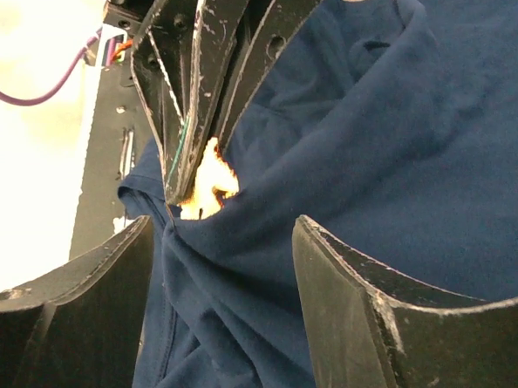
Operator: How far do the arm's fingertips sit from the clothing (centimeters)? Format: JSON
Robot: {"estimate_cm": 17.1}
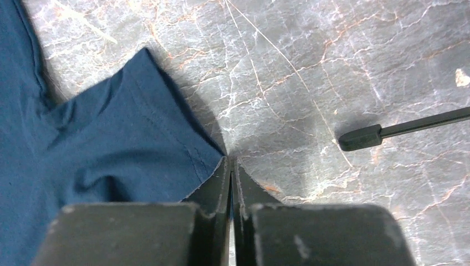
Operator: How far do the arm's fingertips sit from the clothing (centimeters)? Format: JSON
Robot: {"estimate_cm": 8.0}
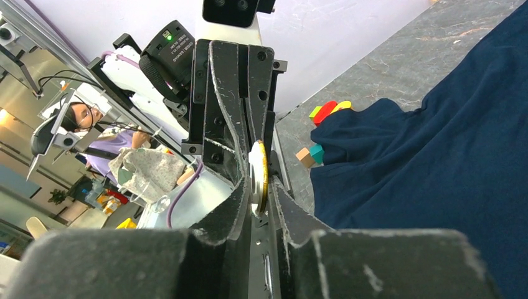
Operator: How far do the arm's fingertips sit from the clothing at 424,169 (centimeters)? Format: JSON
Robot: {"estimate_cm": 27.9}
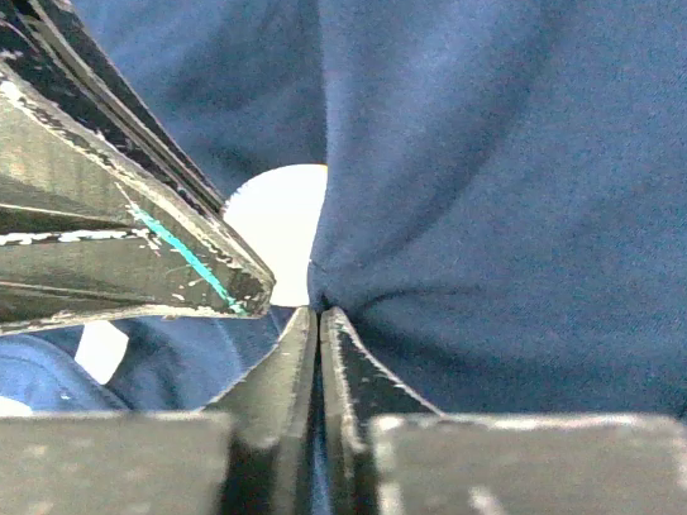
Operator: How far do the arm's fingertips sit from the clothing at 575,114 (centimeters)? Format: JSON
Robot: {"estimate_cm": 8.6}
